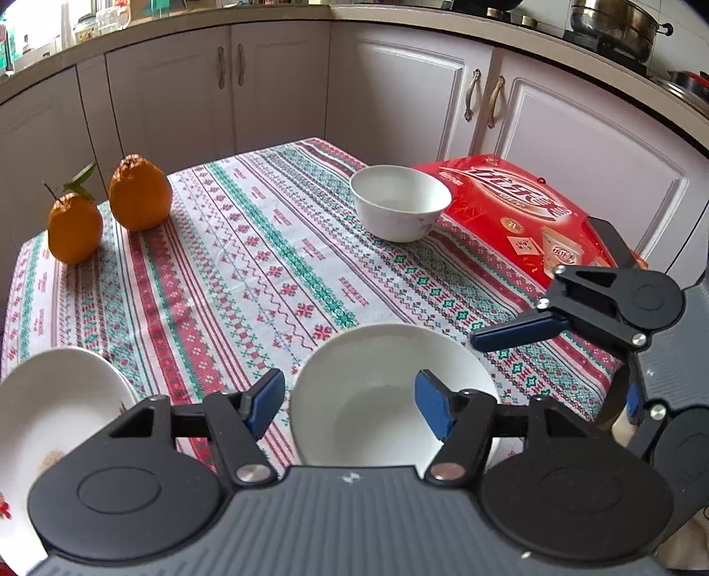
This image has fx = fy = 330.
<question>Which one's further back, the spot at pixel column 481, row 461 or the patterned tablecloth at column 248, row 275? Reply in plain English.</question>
<answer>The patterned tablecloth at column 248, row 275 is the farther one.</answer>
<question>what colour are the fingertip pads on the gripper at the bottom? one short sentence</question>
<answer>The fingertip pads are blue.</answer>
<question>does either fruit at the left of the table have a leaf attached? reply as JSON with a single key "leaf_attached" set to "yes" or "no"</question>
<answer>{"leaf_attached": "yes"}</answer>
<question>Please determine how far apart the red box at column 523, row 208 and the spot at pixel column 431, row 67 are. Reply in plain English.</question>
<answer>That's roughly 53.1 centimetres.</answer>
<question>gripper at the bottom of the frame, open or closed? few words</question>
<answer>open, fingers apart</answer>
<question>What's the z-distance of the red box at column 523, row 208 from the camera? Reply in plain English.</question>
<answer>I'd say 47.9 centimetres.</answer>
<question>Give me the depth of the spot at pixel column 236, row 268. Reply in plain English.</question>
<answer>That's 31.3 centimetres.</answer>
